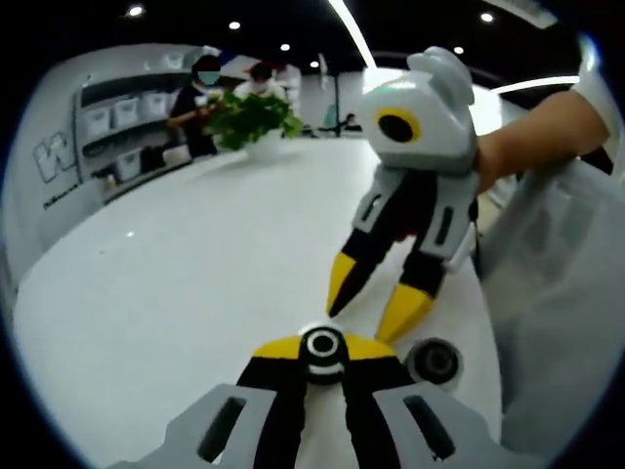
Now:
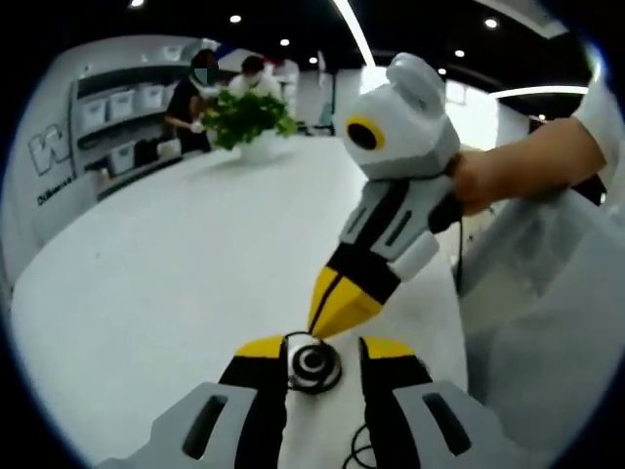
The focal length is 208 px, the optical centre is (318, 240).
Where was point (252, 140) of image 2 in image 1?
[258, 139]
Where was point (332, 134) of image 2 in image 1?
[338, 136]
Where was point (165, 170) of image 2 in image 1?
[172, 174]
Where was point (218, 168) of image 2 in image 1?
[225, 169]
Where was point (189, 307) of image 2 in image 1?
[195, 298]
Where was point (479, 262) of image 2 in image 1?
[496, 244]
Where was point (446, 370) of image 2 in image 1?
[475, 355]
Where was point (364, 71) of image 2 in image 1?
[366, 73]
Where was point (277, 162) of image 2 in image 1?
[285, 162]
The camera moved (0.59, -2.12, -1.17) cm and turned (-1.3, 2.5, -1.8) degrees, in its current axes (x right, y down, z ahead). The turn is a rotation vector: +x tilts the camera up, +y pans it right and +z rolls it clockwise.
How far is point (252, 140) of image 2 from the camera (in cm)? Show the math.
In image 1: (258, 139)
Lens distortion: too large to triangulate
Depth ~ 65.2 cm
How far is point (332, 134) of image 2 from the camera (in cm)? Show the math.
In image 1: (338, 136)
Lens distortion: too large to triangulate
Depth ~ 189.3 cm
